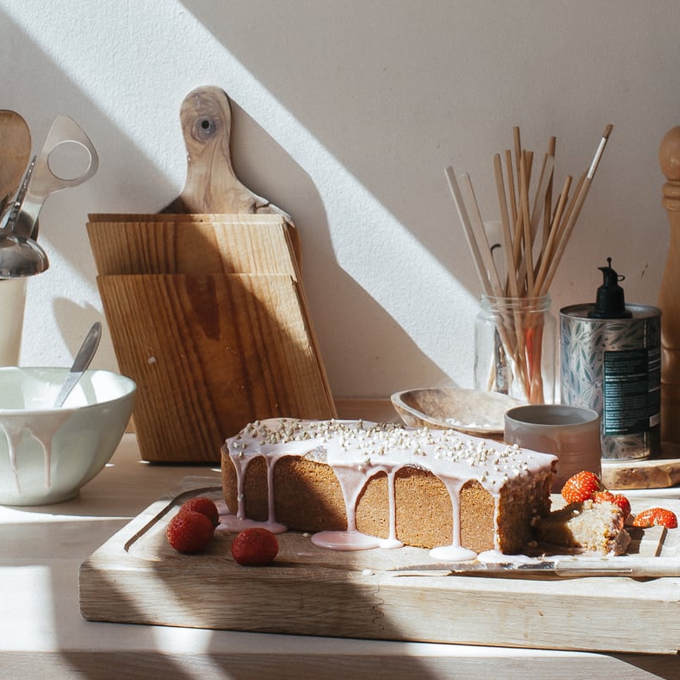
Q1. What's the end-to-end length of the glass jar with wooden skewer at (519, 267) (m)?
A1. About 0.23 meters

Q2. Compare the depth of the glazed loaf cake at (386, 484) and the wooden skewer at (578, 205). Which is farther?
A2. The wooden skewer

Q3. What would you say the width of the glass jar with wooden skewer at (519, 267) is (m)?
A3. About 0.07 meters

